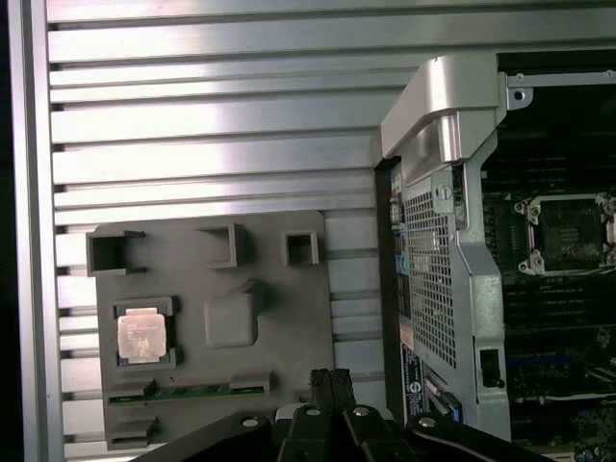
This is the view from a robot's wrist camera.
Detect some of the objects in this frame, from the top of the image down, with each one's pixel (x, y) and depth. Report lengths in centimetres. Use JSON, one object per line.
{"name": "silver computer case", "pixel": [442, 127], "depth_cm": 21.3}
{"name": "silver CPU processor", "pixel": [141, 332], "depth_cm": 34.1}

